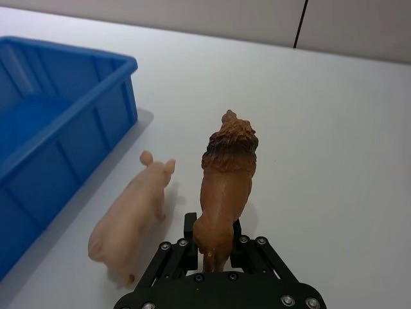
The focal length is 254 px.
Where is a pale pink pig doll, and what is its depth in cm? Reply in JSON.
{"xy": [131, 219], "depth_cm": 15.6}
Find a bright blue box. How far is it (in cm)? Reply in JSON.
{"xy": [64, 148], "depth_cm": 19.5}
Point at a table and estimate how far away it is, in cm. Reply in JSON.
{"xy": [333, 129], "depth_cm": 29.5}
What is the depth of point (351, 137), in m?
0.286
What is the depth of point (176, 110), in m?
0.316
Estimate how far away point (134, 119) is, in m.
0.288
